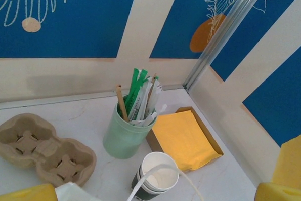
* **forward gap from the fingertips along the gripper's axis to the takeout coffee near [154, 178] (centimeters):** 25.2
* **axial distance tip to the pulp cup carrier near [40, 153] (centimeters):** 26.9
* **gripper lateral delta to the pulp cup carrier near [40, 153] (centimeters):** 23.5 to the left
